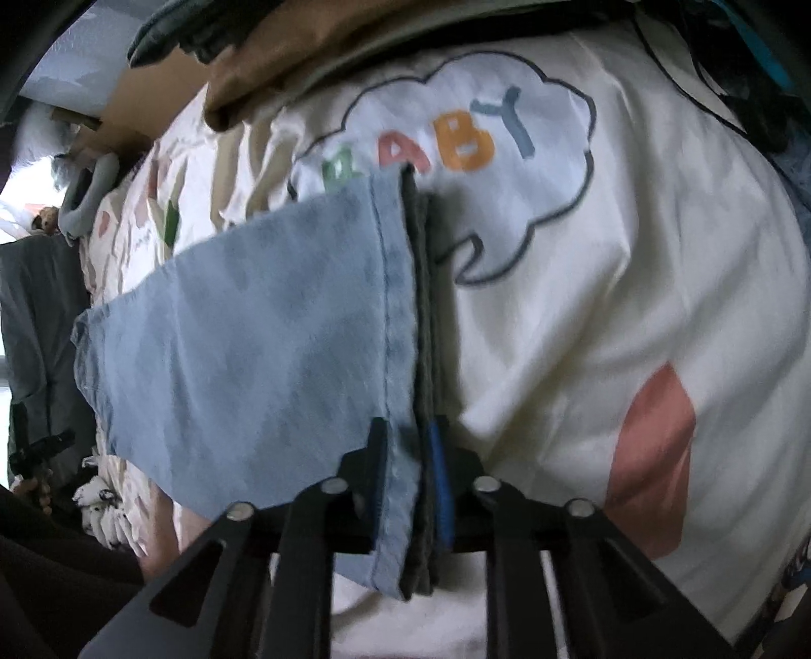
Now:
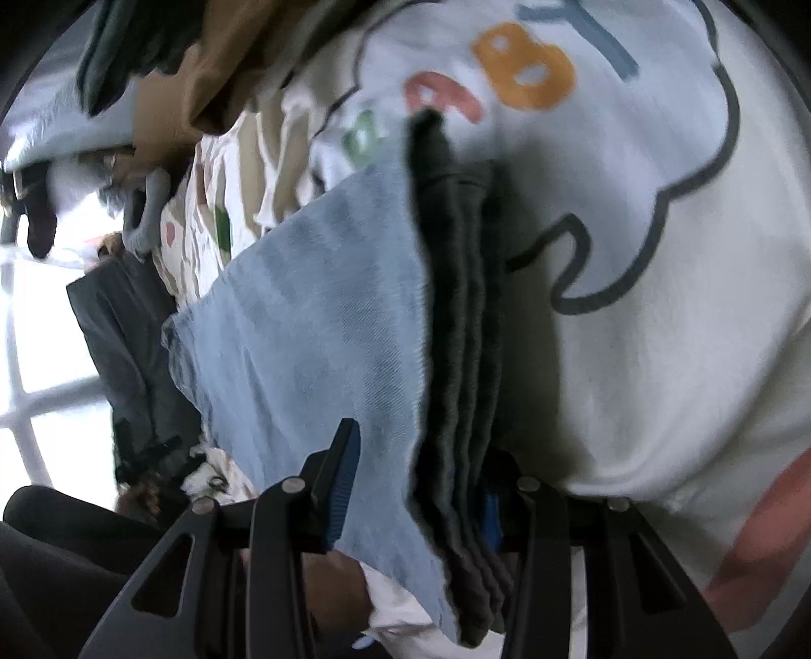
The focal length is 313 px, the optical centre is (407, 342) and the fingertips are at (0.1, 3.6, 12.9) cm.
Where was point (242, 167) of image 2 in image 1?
[217, 169]
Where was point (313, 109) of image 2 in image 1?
[301, 136]
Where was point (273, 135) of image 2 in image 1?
[257, 148]
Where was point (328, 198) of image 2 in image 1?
[304, 205]
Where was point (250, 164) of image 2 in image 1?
[224, 168]
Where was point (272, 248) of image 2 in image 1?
[237, 239]
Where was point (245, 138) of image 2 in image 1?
[225, 145]
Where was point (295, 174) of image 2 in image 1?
[271, 183]
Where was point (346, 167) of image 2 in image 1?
[320, 186]
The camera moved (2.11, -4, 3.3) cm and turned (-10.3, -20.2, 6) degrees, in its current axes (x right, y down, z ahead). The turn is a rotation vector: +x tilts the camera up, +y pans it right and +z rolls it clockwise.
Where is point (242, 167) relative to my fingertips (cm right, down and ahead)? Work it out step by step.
In image 1: (217, 169)
Lens distortion: too large to triangulate
Estimated depth: about 19.5 cm
Right of the camera: about -13.1 cm
Down from the camera: about -13.9 cm
Offset = (right, down, depth) - fingertips = (-13.1, -13.9, 19.5) - (0.1, 3.6, 12.9) = (-13.2, -17.5, 6.6) cm
Between the fingers? no
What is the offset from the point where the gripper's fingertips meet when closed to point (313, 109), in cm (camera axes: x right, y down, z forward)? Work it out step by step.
In image 1: (301, 136)
Lens distortion: too large to triangulate
Estimated depth: about 12.7 cm
Right of the camera: about -5.0 cm
Down from the camera: about -12.4 cm
Offset = (right, down, depth) - fingertips = (-5.0, -12.4, 12.7) - (0.1, 3.6, 12.9) = (-5.1, -16.0, -0.2) cm
Between the fingers? no
